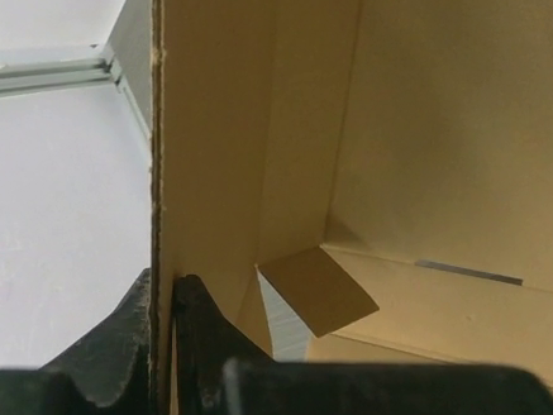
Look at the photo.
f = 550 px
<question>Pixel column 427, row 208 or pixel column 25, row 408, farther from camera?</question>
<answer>pixel column 427, row 208</answer>
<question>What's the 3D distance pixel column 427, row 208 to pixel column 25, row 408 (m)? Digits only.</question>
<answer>0.358</answer>
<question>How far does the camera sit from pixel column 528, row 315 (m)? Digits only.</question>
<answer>0.382</answer>
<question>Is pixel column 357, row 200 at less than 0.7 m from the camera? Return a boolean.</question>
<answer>true</answer>
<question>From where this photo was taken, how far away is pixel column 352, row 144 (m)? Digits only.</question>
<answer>0.367</answer>
